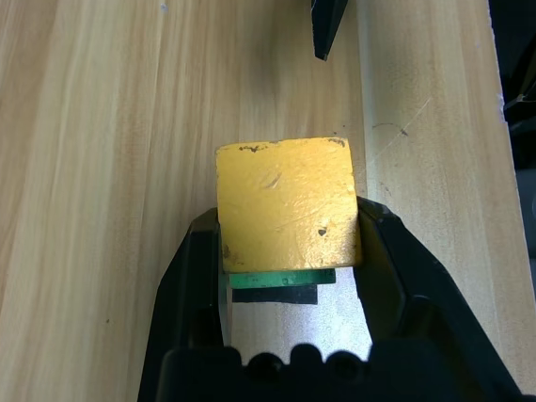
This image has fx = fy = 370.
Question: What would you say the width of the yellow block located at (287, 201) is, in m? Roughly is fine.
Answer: 0.04

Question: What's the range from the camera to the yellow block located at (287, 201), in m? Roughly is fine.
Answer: 0.11

